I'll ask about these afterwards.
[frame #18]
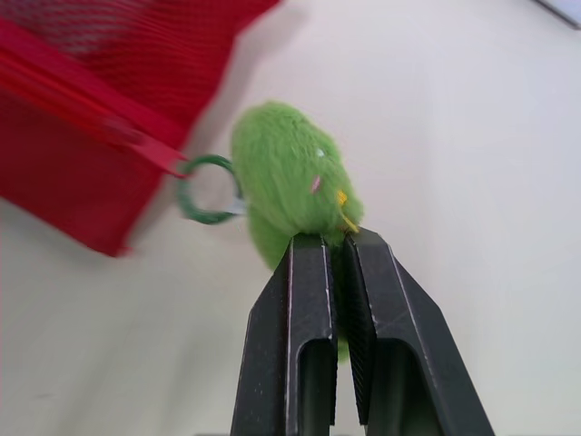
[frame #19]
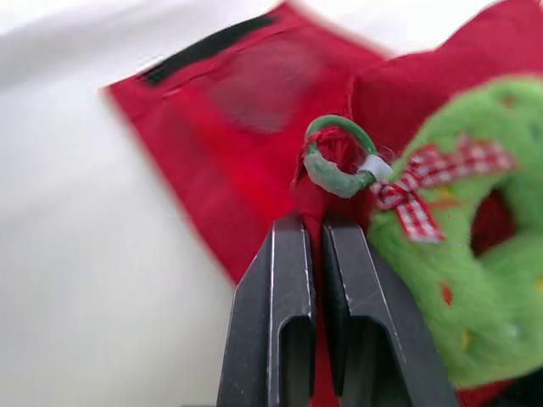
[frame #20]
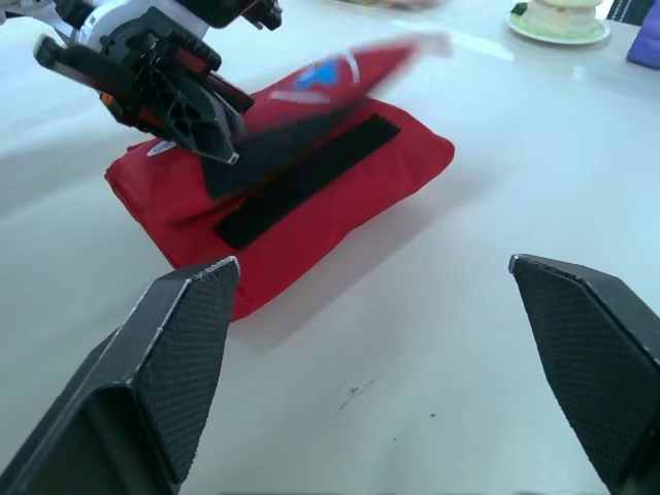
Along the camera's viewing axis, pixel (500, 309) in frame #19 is 0.066 m out.
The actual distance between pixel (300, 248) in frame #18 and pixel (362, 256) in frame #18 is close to 0.014 m.
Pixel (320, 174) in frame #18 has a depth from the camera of 0.089 m.
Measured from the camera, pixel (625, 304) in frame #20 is 0.069 m away.
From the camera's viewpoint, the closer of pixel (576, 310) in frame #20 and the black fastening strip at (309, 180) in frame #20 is pixel (576, 310) in frame #20.
